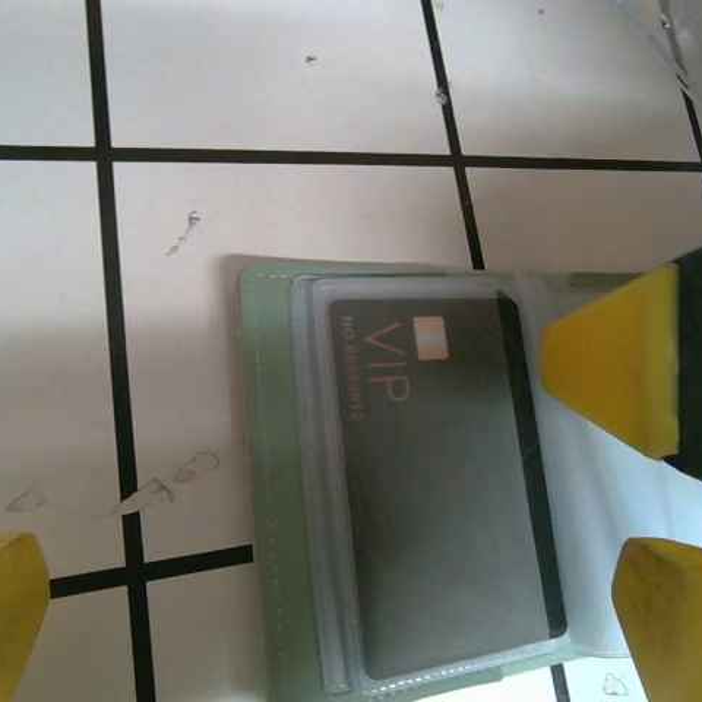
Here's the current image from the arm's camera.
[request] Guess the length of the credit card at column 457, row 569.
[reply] 8.7 cm
